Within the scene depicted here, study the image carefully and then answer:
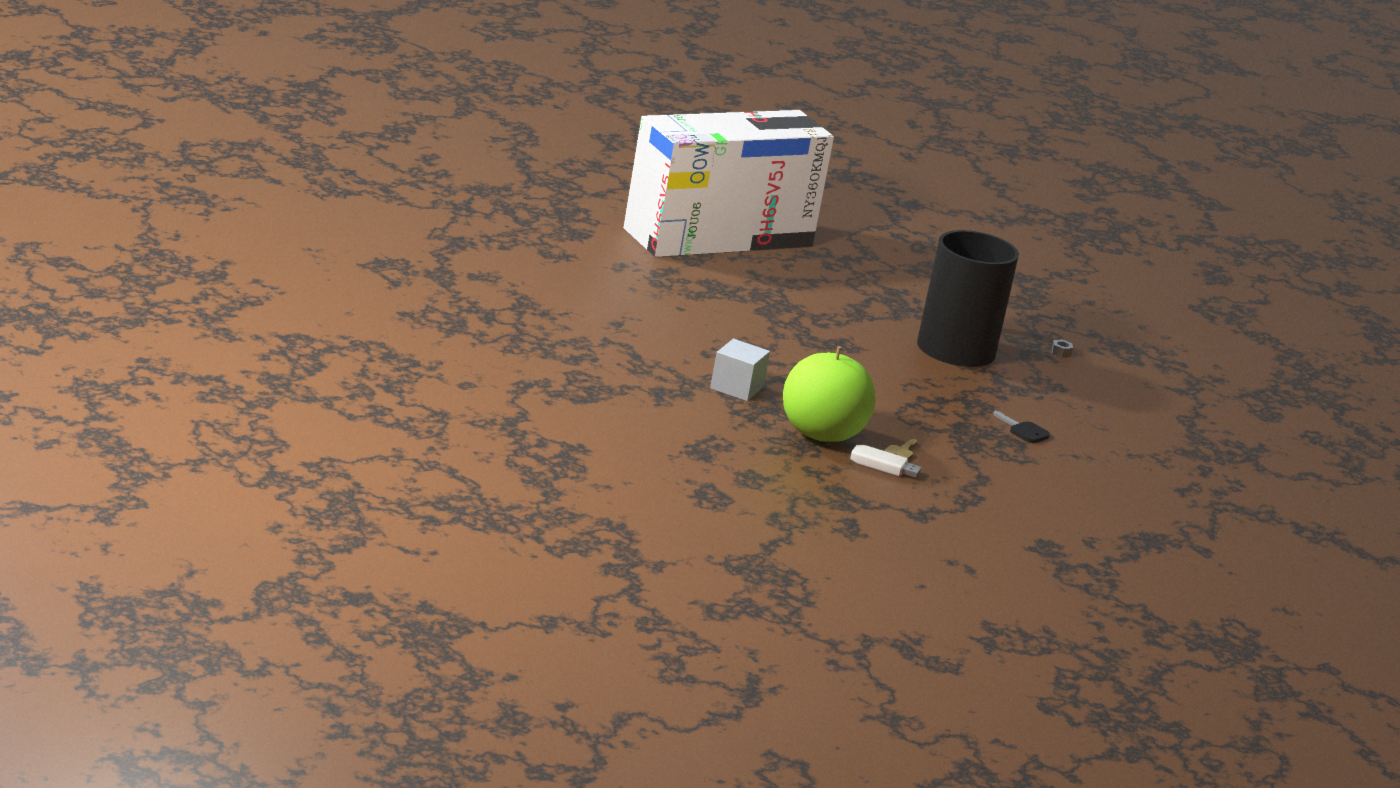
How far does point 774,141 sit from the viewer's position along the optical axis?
8.041 feet

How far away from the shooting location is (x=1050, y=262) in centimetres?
258.2

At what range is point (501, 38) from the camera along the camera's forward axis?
2883 millimetres

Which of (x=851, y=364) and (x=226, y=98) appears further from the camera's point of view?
(x=226, y=98)

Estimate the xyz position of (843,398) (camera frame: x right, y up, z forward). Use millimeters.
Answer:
(107, -3, 2146)

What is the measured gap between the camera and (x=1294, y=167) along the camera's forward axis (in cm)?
291.9

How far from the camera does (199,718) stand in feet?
5.626

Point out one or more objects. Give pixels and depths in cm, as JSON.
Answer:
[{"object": "key", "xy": [1024, 429], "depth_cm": 225.2}, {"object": "box", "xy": [727, 182], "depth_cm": 244.7}]

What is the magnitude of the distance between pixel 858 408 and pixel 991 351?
241 mm

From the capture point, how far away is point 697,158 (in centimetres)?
242.1

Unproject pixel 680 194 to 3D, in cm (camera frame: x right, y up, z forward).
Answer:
(-1.7, 16.9, 243.0)

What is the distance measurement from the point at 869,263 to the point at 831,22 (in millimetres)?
653

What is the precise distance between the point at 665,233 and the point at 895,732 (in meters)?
0.725

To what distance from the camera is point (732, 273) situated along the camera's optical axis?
244.4 cm

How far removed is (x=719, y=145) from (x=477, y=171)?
252 millimetres

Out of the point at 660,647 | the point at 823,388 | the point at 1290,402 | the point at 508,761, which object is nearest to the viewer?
the point at 508,761

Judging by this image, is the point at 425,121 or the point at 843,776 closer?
the point at 843,776

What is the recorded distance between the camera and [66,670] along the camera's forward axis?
5.702 ft
